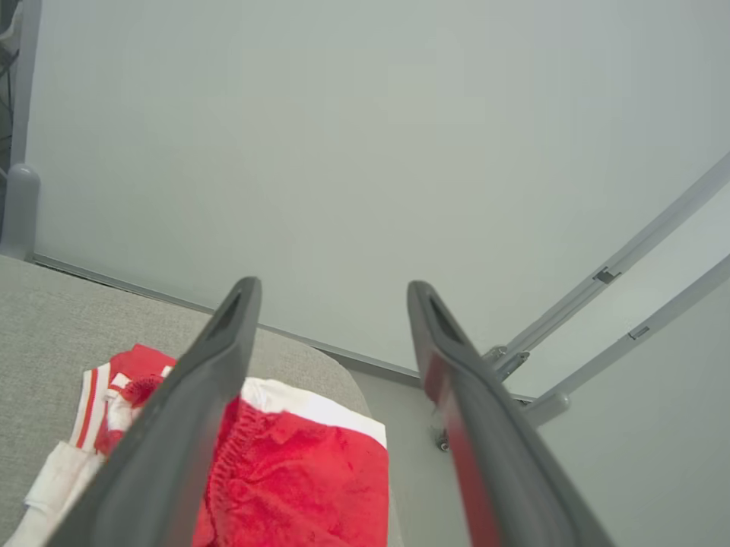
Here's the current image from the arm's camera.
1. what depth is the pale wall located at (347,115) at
54 cm
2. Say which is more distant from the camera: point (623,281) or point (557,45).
Point (623,281)
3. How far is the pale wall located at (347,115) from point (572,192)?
42 cm
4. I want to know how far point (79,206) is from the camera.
55 cm
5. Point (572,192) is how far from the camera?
68 cm
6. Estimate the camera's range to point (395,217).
65 cm
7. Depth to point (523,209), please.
68 cm
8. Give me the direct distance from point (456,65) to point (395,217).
23 cm
